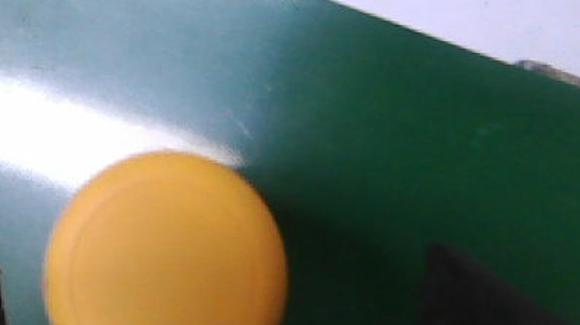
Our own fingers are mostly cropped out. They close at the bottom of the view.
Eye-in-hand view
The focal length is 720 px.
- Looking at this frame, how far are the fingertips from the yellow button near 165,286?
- 10 millimeters
